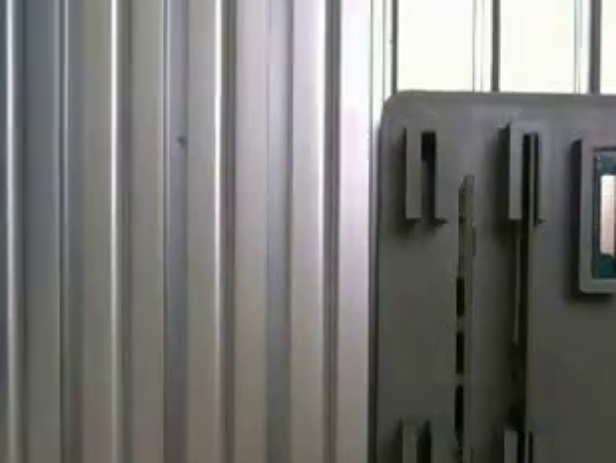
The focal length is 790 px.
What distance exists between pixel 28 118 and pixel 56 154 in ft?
0.058

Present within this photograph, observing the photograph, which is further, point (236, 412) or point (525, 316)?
point (236, 412)

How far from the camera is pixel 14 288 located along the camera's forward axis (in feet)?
1.026

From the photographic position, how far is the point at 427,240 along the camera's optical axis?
0.968ft

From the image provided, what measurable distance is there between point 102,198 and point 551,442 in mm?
195

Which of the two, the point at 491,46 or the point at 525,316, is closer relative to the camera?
the point at 525,316

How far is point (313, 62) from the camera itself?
0.309 meters

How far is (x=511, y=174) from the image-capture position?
10.65 inches

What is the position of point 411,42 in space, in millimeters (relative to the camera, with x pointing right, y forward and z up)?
(40, 306, 72)

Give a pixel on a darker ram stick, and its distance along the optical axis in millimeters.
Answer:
[525, 308], 273 millimeters

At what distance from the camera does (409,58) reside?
1.003ft

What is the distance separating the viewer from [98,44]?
316mm

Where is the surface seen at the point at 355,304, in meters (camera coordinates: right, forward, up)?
(0.019, 0.301, -0.028)

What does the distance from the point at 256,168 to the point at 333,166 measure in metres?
0.030

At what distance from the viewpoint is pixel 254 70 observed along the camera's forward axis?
311mm

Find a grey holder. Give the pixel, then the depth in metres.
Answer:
(613, 410), 0.283 metres

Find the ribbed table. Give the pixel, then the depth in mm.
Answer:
(196, 308), 306 mm

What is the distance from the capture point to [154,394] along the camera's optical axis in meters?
0.305

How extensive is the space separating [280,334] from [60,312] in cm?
8.5

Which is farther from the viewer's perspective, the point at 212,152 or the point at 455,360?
the point at 212,152
